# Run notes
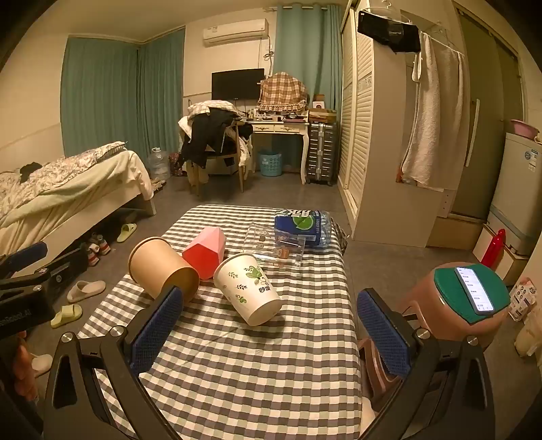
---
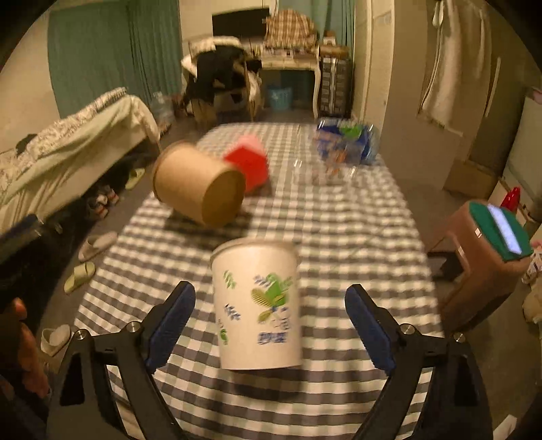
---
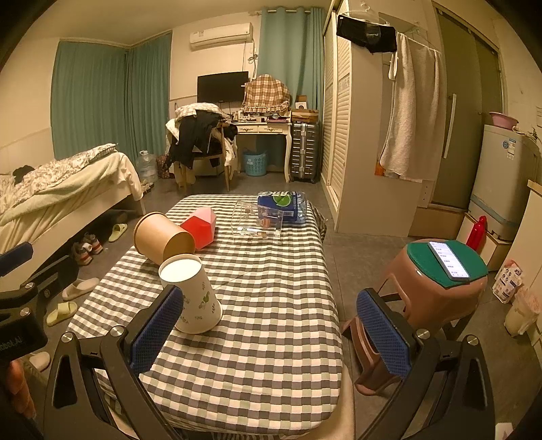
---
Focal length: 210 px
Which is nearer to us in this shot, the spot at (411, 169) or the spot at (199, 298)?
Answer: The spot at (199, 298).
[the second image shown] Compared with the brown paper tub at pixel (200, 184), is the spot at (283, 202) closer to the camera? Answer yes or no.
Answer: No.
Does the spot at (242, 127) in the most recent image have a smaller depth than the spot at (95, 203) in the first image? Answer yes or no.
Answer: No.
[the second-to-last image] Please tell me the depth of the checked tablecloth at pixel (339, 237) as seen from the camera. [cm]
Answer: 22 cm.
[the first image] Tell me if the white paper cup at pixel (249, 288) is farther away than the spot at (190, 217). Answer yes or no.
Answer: No.
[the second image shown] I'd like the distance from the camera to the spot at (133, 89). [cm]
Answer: 226 cm.
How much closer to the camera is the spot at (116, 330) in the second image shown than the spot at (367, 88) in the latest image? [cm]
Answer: 80 cm.
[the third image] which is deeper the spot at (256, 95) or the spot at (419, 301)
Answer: The spot at (256, 95).
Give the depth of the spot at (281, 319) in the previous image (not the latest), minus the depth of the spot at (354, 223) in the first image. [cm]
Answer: -121 cm.
